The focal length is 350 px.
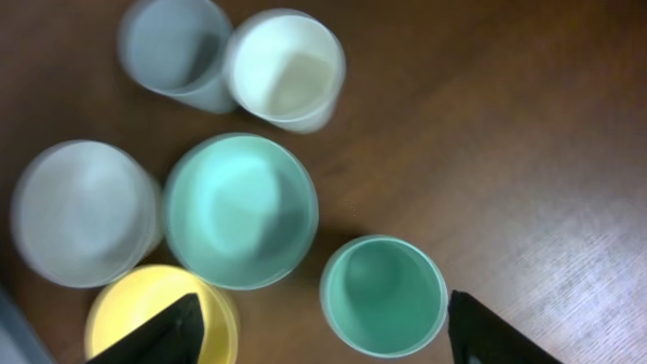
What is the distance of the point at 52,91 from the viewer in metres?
0.344

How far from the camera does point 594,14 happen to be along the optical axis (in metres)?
0.313

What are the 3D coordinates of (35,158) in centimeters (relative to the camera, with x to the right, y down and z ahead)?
(-28.6, -2.4, 34.0)

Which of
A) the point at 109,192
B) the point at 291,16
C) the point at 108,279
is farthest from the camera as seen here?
the point at 109,192

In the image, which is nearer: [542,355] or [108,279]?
[542,355]

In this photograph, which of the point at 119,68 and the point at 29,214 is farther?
the point at 119,68

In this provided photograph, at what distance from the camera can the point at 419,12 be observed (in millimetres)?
325

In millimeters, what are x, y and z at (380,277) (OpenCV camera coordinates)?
(49, 81, 299)

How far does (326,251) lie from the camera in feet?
1.018

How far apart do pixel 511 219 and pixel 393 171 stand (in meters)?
0.108

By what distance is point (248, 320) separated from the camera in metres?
0.310

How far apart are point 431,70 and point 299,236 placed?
0.189m

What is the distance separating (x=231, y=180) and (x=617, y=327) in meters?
0.349

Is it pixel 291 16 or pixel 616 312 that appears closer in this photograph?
pixel 291 16

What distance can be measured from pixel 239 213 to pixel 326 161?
3.64 inches

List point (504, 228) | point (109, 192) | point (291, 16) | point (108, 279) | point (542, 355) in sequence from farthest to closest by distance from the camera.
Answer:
point (109, 192), point (504, 228), point (108, 279), point (291, 16), point (542, 355)

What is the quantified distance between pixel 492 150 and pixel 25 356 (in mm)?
466

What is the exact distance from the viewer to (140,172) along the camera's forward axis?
286mm

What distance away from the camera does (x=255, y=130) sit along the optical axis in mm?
325

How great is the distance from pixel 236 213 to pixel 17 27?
0.302 m

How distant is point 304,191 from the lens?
0.301 m

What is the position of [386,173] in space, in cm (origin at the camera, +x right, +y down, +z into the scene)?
(5.5, -0.8, 31.2)

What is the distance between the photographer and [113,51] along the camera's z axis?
343 millimetres
